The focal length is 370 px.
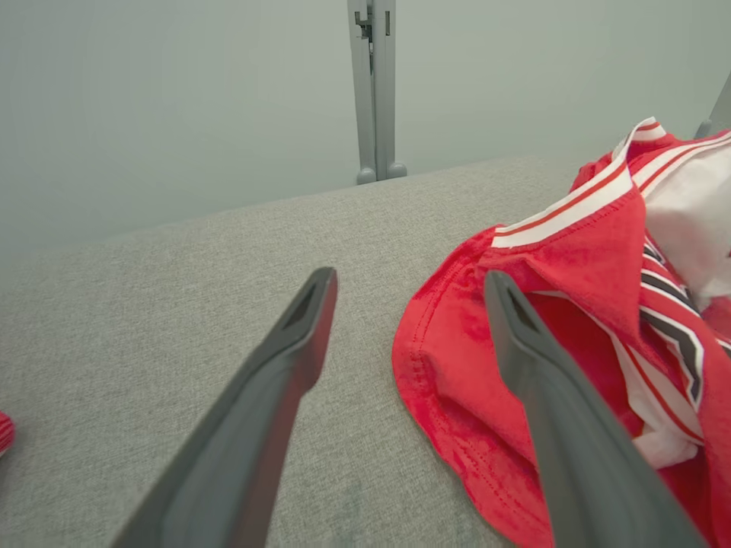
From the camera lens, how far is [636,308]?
5.66 inches

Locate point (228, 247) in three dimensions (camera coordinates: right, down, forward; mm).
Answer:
(-111, -22, 314)

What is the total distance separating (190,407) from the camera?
0.203m

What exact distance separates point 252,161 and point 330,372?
1.662 feet

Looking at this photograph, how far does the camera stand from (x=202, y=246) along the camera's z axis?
32.0 centimetres

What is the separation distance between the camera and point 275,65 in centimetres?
54.9

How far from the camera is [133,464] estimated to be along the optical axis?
0.183 meters

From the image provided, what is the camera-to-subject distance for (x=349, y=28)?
0.550m

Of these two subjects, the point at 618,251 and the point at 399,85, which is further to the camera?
the point at 399,85

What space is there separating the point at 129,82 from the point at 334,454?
0.561 metres

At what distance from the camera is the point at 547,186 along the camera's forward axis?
0.374 meters

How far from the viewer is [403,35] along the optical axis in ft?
1.897

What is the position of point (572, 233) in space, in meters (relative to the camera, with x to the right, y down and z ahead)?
(0.106, -0.021, 0.180)

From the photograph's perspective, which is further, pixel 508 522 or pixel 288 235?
pixel 288 235

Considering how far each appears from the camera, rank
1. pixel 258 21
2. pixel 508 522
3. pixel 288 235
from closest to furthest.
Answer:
1. pixel 508 522
2. pixel 288 235
3. pixel 258 21

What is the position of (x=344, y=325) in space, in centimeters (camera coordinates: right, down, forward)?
(-1.3, 3.3, 23.8)

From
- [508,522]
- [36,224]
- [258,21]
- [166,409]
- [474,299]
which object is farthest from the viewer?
[36,224]

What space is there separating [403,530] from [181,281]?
22.0 centimetres

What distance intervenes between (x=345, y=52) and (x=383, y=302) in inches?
19.15

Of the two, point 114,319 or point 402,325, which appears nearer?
point 402,325

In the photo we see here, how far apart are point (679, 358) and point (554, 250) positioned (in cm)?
7.3

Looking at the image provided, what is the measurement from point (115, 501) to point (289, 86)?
561 mm

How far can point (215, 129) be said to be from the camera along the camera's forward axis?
57.9cm
